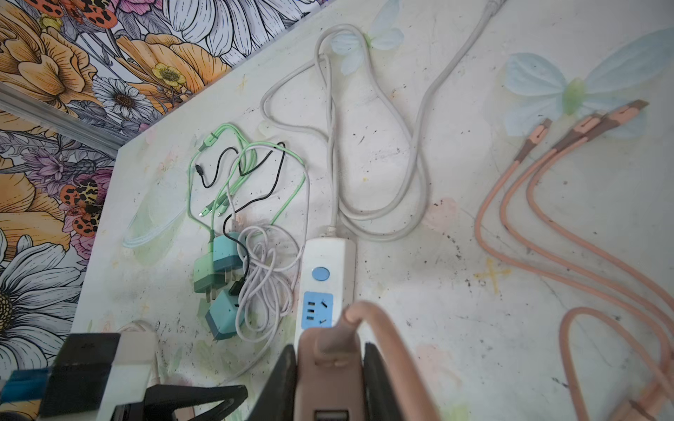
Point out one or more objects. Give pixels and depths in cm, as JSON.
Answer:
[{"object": "peach plastic plug", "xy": [330, 367], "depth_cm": 7.7}]

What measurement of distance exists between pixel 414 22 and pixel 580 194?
257 millimetres

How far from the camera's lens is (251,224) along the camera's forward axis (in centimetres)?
34.7

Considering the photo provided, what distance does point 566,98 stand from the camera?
0.200m

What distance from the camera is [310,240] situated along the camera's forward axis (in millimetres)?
252

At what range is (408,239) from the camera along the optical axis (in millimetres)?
234

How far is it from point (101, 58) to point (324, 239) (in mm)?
645

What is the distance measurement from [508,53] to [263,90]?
13.93 inches

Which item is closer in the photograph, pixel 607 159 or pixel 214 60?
pixel 607 159

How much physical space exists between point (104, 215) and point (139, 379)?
2.226ft

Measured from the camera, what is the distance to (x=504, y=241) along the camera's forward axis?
0.196 metres

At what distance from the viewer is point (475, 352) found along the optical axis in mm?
187

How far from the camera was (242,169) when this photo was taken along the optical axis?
1.265ft

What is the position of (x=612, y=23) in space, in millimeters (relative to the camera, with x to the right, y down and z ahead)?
(235, -156, 198)

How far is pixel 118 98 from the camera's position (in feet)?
1.957

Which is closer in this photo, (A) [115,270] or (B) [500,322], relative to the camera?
(B) [500,322]

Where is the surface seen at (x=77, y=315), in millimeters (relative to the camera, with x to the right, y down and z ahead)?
(-602, 204, 560)

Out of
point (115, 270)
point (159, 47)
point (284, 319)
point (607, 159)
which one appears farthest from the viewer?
point (115, 270)
